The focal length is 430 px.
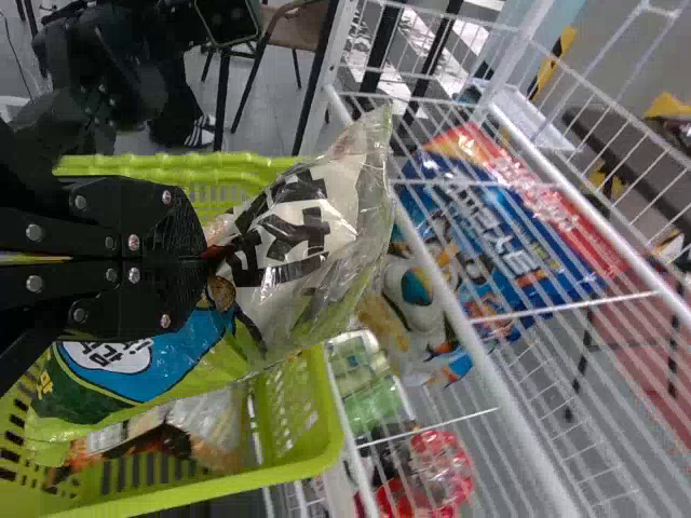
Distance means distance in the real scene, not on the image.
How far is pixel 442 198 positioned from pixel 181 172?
0.310 meters

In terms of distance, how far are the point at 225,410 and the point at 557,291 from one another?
409mm

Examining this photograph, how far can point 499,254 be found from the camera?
0.479 metres

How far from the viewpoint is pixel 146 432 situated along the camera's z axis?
1.547 feet

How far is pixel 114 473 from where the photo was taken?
1.507 ft

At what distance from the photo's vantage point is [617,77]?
1683mm

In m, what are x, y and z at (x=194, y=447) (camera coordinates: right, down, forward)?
(-0.183, 0.226, 0.498)

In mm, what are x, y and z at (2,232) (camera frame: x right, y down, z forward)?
(-75, -5, 91)

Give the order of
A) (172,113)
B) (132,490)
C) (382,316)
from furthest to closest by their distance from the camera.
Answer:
(172,113), (382,316), (132,490)

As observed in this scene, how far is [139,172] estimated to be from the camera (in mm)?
371

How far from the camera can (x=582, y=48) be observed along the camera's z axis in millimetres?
1839

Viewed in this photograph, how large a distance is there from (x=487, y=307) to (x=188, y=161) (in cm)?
34.5

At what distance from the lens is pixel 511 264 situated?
1.537ft

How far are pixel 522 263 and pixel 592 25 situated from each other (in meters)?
1.852

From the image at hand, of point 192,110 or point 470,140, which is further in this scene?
point 192,110

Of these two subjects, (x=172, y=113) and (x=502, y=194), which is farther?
(x=172, y=113)

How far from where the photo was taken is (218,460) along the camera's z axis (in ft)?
1.640

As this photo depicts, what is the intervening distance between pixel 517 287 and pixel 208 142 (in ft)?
5.421

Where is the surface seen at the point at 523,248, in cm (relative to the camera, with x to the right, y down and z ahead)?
(19.3, -0.9, 47.5)

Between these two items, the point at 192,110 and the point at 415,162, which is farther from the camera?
the point at 192,110

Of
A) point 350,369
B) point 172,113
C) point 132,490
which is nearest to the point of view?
point 132,490

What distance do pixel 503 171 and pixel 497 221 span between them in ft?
0.245

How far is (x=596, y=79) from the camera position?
1.757 metres
